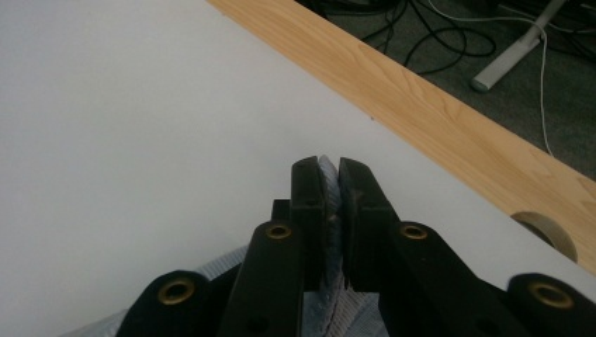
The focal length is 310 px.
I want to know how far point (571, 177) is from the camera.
approximately 25.8cm
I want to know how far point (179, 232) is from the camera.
approximately 20.0cm
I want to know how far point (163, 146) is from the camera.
approximately 23.6cm
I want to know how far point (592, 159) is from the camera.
approximately 106.4cm
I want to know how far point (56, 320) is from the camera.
approximately 17.1cm
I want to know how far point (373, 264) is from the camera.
approximately 8.0cm
